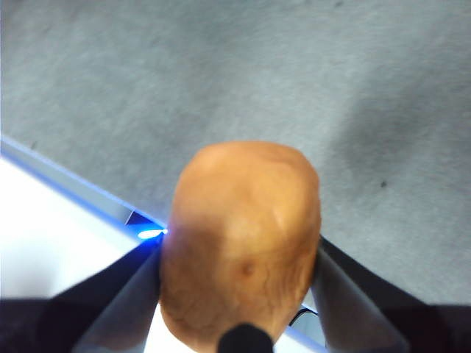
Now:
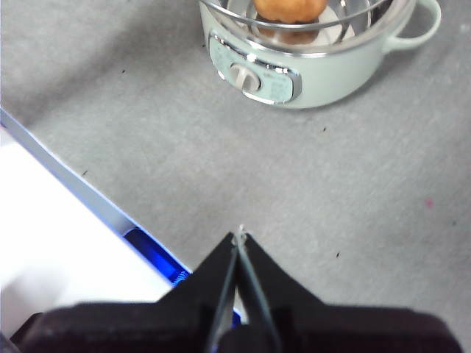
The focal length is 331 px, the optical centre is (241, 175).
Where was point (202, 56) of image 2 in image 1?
out of view
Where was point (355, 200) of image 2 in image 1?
[400, 101]
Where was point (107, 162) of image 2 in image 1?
[55, 126]
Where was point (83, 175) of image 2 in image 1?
[31, 149]
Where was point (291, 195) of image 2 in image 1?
[305, 115]
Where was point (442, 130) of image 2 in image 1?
out of view
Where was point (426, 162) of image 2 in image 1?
out of view
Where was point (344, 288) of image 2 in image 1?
[399, 227]
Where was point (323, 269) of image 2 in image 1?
[366, 208]
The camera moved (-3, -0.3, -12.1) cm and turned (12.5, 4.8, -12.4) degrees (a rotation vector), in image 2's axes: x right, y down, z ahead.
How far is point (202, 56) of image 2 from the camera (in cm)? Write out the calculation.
In image 1: out of view, so can't triangulate
Depth ~ 49.1 cm
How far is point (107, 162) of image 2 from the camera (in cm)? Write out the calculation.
In image 1: (55, 126)
Lens distortion: small
Without the rotation = (55, 126) rotated by (-12.5, -4.8, 12.4) degrees = (29, 154)
Disparity in x = 29 - 107 = -78 px
Pixels from centre = 29 - 241 = -212 px
Depth = (focal length * move right - pixels from centre * move ahead) / disparity = (331 * (-3) - (-212) * (-12.1)) / (-78) = (-993 - 2565.2) / (-78) = -3558.2 / (-78) = 45.6 cm
